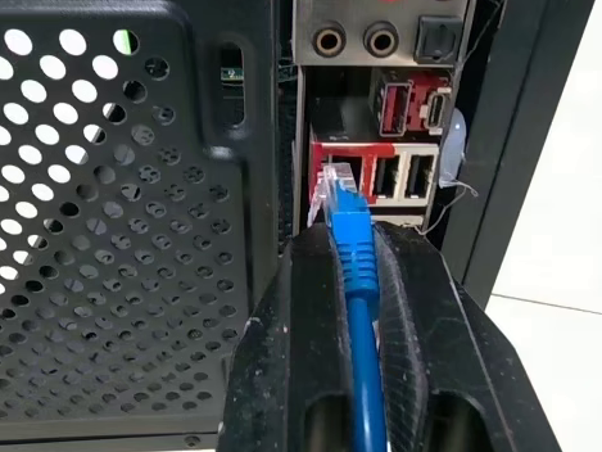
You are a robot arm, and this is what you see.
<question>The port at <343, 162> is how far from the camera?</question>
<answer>about 5.2 in</answer>
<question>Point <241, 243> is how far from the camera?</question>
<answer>about 5.5 in</answer>
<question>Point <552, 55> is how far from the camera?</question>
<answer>about 4.6 in</answer>
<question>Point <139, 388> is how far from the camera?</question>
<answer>about 6.8 in</answer>
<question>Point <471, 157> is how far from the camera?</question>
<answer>about 5.1 in</answer>
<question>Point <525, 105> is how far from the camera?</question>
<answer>about 4.9 in</answer>
